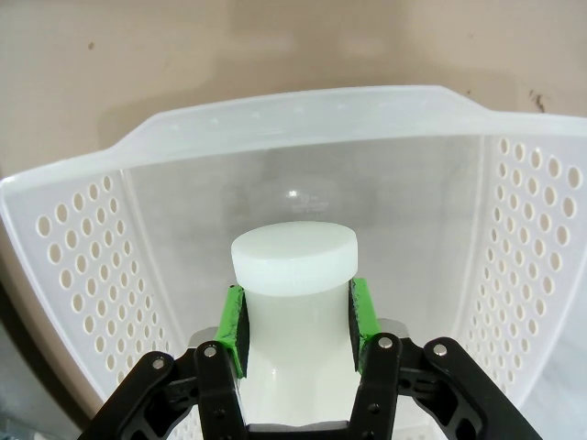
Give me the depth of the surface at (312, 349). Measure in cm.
13.2cm
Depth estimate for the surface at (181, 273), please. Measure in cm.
18.1cm
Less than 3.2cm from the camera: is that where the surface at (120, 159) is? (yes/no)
no
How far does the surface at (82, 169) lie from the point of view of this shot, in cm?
8.1cm
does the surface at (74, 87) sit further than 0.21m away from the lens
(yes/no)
no
